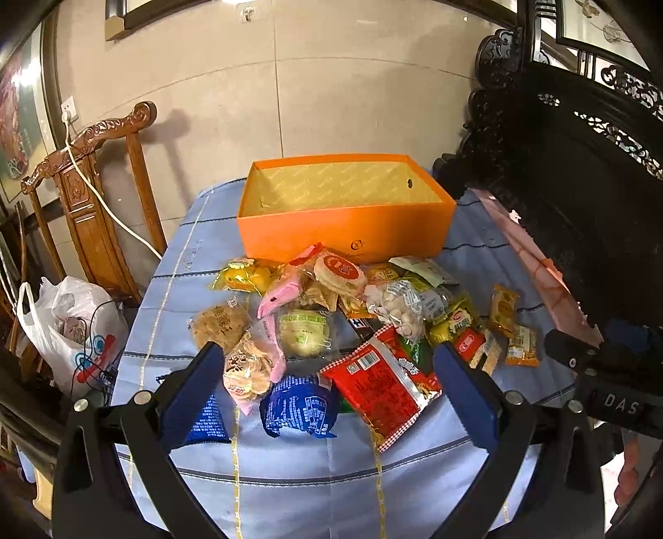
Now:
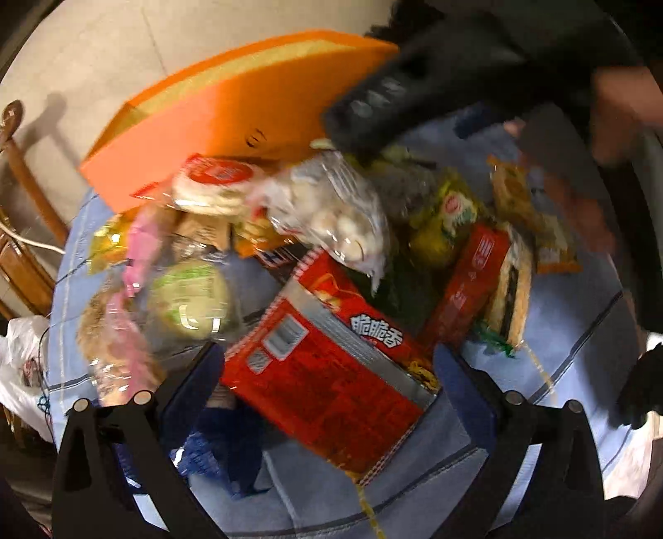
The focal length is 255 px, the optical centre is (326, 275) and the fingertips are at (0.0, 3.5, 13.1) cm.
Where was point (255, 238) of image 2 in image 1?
[353, 310]
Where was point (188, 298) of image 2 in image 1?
[311, 331]
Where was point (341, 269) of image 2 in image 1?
[398, 336]
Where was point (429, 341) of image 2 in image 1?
[429, 377]
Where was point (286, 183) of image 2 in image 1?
[382, 290]
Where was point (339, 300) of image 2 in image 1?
[395, 350]
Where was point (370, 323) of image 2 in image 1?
[406, 362]
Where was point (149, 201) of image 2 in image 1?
[300, 270]
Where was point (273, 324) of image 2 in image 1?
[363, 354]
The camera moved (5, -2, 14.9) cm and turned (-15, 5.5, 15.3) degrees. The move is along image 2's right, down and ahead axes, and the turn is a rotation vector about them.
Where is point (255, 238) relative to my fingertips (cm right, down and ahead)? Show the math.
In image 1: (353, 310)
Lens distortion: small
Corrected for the turn = (353, 310) rotated by (15, -5.5, -15.3) degrees = (328, 239)
Shift in x = 328 - 255 = 73 px
Pixels from centre = 328 - 326 = 2 px
Depth = (focal length * move right - pixels from centre * move ahead) / shift = (255 * 5 - 2 * 14.9) / 73 = (1275 - 29.8) / 73 = 1245.2 / 73 = 17.1 cm
Right of the camera ~ -4.9 cm
Down from the camera ~ -2.6 cm
From the fingertips = (right, down, depth) - fingertips = (-4.9, -2.6, 17.1) - (0.0, 3.5, 13.1) = (-4.9, -6.1, 4.0) cm
Would the fingertips close on that exact spot? no
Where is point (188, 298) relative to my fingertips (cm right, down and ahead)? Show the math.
In image 1: (311, 331)
Lens distortion: too large to triangulate
Estimated depth ~ 14.3 cm
Right of the camera ~ -8.7 cm
Down from the camera ~ 1.5 cm
From the fingertips = (right, down, depth) - fingertips = (-8.7, 1.5, 14.3) - (0.0, 3.5, 13.1) = (-8.7, -2.0, 1.2) cm
Would the fingertips close on that exact spot? no
